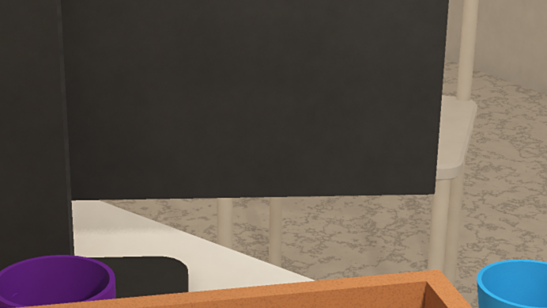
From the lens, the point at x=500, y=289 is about 29 in away.
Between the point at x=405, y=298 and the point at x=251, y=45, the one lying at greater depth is the point at x=251, y=45.
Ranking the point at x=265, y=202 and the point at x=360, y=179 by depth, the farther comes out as the point at x=265, y=202.
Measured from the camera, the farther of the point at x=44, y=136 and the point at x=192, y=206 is the point at x=192, y=206.
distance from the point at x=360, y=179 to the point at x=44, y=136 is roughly 9 in
